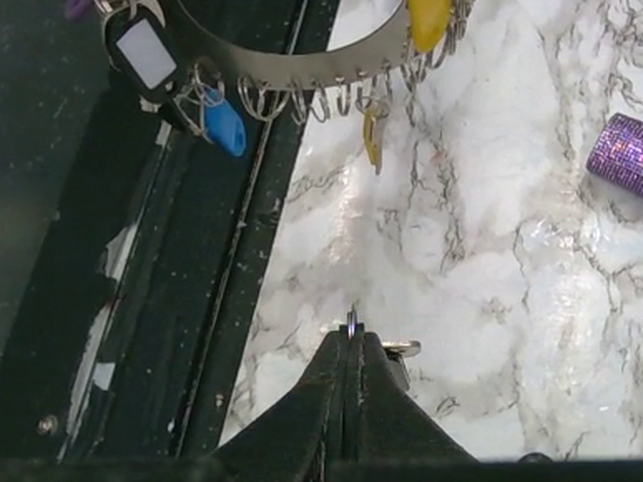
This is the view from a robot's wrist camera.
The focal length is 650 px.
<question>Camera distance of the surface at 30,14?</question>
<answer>0.525 metres.</answer>
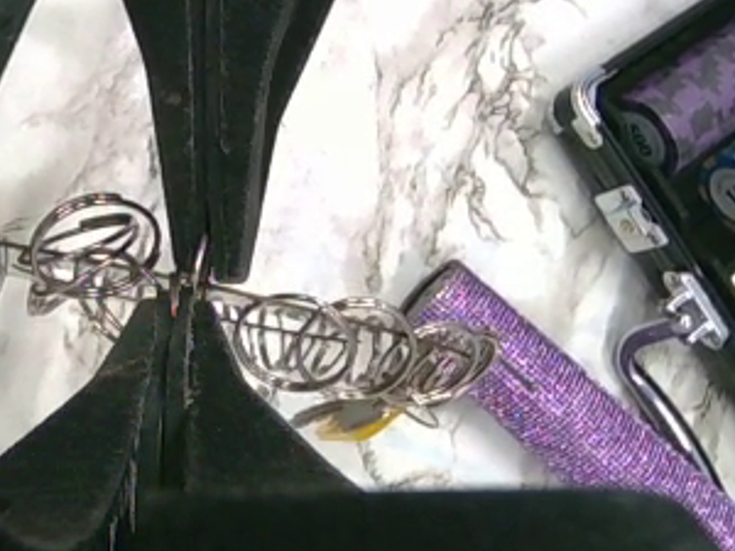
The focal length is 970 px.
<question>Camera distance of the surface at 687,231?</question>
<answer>0.406 metres.</answer>
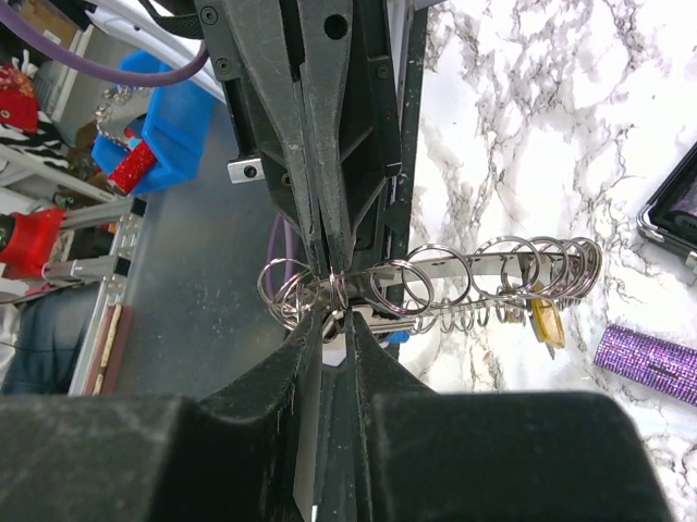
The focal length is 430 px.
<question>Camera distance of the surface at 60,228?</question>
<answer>0.929 metres.</answer>
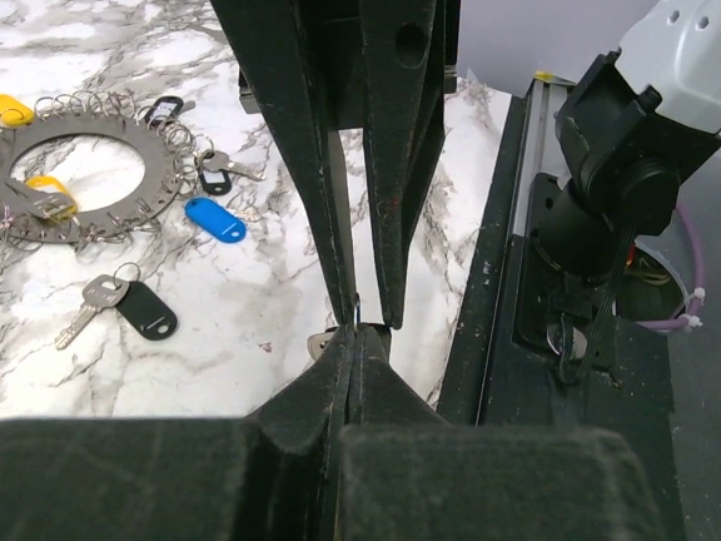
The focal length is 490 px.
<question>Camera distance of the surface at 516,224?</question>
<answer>0.411 metres.</answer>
